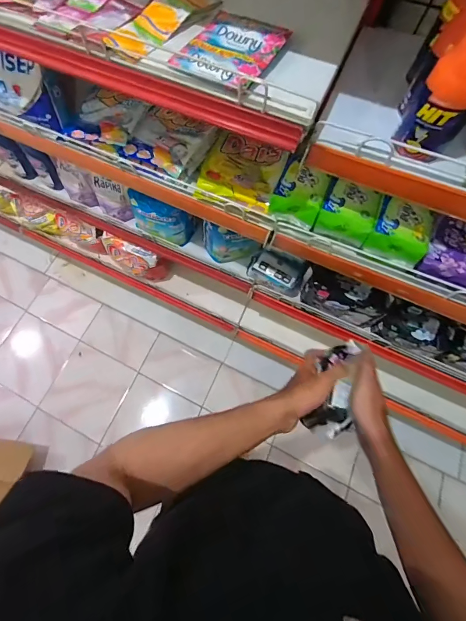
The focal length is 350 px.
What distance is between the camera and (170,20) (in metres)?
0.432

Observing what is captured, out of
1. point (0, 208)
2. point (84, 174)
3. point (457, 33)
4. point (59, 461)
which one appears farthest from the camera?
point (59, 461)

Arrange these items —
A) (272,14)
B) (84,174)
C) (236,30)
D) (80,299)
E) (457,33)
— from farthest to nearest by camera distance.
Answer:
(80,299), (84,174), (272,14), (236,30), (457,33)

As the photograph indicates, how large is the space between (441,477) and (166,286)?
1.180 meters

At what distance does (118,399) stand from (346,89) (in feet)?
4.345

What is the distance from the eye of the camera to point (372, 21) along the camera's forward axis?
54.3 cm

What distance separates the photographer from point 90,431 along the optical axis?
140.7 cm

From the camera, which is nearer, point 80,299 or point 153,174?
point 153,174

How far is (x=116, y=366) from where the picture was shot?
146.5 cm

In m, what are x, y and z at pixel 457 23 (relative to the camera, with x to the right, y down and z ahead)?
(0.256, -0.329, 0.378)

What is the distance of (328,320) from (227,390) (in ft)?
2.074

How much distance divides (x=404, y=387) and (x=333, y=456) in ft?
1.372

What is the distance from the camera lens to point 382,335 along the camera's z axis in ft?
2.772

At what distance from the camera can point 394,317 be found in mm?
797

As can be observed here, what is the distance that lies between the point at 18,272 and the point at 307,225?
139.1 cm

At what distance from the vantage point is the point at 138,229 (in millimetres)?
925

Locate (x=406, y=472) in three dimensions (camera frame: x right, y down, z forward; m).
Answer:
(0.219, 0.201, 0.517)

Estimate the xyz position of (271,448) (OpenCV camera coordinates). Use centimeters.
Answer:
(13.3, 49.4, 142.9)

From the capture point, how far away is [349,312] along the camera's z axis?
83.1 centimetres

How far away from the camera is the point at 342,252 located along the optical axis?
2.047 ft

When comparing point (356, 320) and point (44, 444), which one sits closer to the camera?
point (356, 320)

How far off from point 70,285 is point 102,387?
45.3 centimetres
